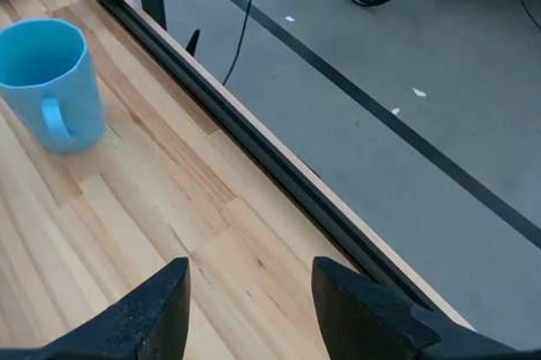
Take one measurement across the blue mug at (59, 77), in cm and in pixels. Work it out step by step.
Real size ≈ 8.2 cm
Edges: (16, 113), (88, 53)
Size in pixels = √((88 − 16)² + (113 − 53)²) = 94 px
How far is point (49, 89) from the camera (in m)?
0.298
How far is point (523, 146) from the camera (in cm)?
153.1
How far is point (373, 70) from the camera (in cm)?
173.2
